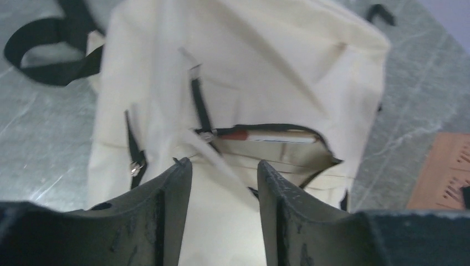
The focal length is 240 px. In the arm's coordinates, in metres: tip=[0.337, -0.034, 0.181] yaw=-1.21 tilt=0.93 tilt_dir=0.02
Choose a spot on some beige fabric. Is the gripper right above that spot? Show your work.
Beige fabric: at (291, 55)
Spot straight below the gripper: (197, 151)
Gap right in the picture: about 0.117 m
Gap up in the picture: about 0.106 m
Picture right, in the arm's axes = (cos(yaw), sin(yaw)) = (cos(-1.21), sin(-1.21)) = (0.353, -0.936)
Picture up, in the arm's axes = (-sin(yaw), cos(yaw)) = (0.936, 0.353)
Move = gap right * picture right + gap up * picture up = 0.117 * (0.353, -0.936) + 0.106 * (0.936, 0.353) = (0.141, -0.072) m
New position = tip + move = (0.337, -0.034) + (0.141, -0.072) = (0.478, -0.106) m
Distance to move = sqrt(0.141^2 + (-0.072)^2) = 0.158 m
Lined up (within 0.02 m)? 0.158 >= 0.02, so no
